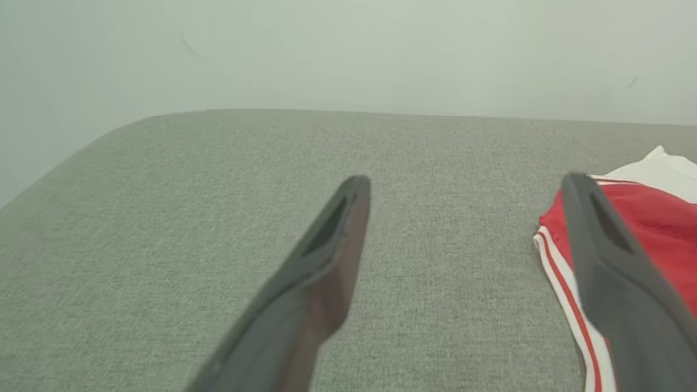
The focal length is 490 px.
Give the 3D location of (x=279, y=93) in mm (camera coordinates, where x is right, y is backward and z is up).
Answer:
(-90, -676, 140)

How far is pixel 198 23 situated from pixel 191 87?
88 millimetres

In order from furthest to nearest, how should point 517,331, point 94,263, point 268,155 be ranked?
point 268,155
point 94,263
point 517,331

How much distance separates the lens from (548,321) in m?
0.235

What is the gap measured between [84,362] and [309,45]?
475 mm

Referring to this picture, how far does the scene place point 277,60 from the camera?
25.78 inches

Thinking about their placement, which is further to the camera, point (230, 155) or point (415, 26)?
point (415, 26)

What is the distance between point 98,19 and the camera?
26.29 inches

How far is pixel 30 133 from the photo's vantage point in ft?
2.517

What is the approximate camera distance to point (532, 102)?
622 mm

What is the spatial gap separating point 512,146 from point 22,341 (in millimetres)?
348

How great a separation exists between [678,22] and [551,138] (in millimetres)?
321

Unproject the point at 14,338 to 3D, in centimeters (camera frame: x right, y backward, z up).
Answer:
(-16.6, -28.0, -7.2)

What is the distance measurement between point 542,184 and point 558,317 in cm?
13.1

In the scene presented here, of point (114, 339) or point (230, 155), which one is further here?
point (230, 155)

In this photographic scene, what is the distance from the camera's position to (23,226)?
14.85 inches

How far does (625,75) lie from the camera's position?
580mm

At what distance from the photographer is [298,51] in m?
0.645

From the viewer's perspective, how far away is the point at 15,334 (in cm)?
28.3

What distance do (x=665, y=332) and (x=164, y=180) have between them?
38.1 centimetres

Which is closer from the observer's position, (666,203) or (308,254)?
(308,254)

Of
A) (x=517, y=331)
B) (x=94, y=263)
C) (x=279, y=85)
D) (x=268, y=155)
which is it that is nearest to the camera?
(x=517, y=331)

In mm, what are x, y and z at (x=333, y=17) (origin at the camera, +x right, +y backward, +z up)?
(-19, -615, 228)
